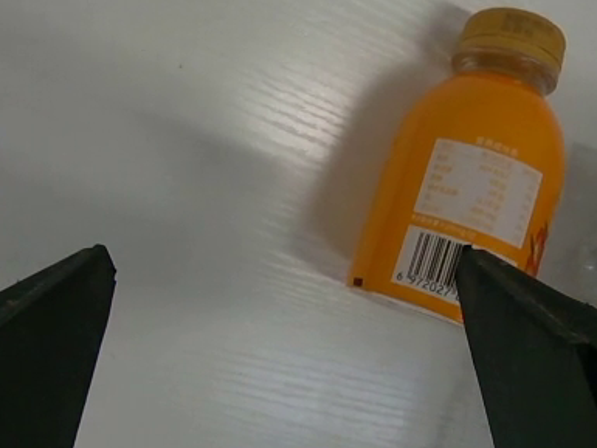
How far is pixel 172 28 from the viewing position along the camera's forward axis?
223 mm

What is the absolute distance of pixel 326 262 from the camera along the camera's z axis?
0.845 feet

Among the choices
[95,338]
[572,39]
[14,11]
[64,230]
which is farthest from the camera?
[572,39]

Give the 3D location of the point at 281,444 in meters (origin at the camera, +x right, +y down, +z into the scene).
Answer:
(-0.007, 0.096, 0.273)

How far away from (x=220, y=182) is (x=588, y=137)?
16.8 centimetres

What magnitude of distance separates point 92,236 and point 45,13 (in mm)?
83

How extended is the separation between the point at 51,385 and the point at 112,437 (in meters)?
0.150

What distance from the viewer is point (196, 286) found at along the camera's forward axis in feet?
0.812

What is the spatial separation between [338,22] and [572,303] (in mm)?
164

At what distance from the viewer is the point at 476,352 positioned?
0.452ft

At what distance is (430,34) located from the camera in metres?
0.245

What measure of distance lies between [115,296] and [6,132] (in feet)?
0.242

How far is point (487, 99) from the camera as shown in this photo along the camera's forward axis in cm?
20.6

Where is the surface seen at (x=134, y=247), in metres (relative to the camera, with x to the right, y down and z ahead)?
(-0.064, 0.009, 0.238)

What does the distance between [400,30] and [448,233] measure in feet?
0.311

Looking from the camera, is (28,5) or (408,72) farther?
(408,72)

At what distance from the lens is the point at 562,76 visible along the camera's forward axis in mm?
262

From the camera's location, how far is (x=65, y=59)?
8.56 inches

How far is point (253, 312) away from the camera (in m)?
0.255

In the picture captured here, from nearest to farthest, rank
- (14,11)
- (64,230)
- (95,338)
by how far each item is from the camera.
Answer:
(95,338) < (14,11) < (64,230)

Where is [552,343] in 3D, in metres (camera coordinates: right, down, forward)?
(0.039, 0.018, 0.094)

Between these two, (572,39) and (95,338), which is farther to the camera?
(572,39)

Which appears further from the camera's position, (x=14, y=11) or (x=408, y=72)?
(x=408, y=72)
